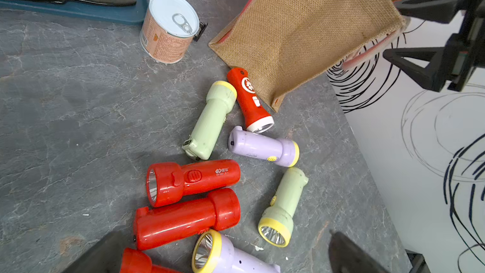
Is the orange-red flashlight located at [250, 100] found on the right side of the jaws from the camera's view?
Yes.
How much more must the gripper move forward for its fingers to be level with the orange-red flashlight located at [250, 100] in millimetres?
Around 278 millimeters.
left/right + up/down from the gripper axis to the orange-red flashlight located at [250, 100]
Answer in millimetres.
Right: 42 millimeters, down: 52 millimeters.
